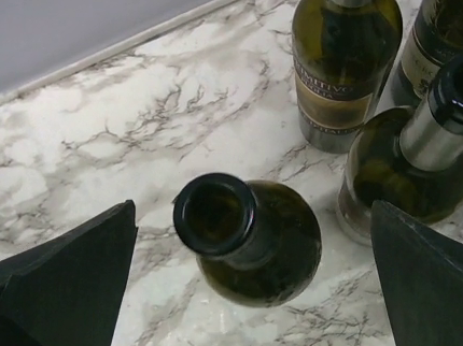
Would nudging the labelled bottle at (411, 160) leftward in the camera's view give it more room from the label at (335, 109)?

no

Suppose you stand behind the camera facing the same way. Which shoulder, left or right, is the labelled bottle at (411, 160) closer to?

right

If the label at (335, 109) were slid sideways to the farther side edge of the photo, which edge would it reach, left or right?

left

